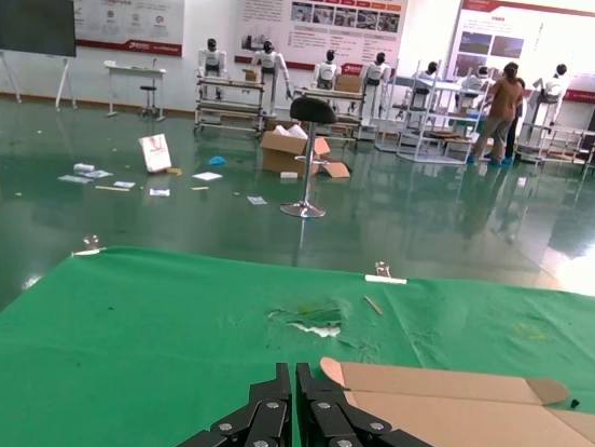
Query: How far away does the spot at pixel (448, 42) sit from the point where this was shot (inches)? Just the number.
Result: 220.2
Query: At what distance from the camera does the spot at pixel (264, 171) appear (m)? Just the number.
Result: 4.019
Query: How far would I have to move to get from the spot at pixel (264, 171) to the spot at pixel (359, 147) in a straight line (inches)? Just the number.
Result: 76.8
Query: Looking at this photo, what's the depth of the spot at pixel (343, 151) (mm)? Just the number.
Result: 5319
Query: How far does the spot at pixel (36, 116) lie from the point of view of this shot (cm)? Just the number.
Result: 488.4
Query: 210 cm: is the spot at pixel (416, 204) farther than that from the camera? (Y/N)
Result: Y.
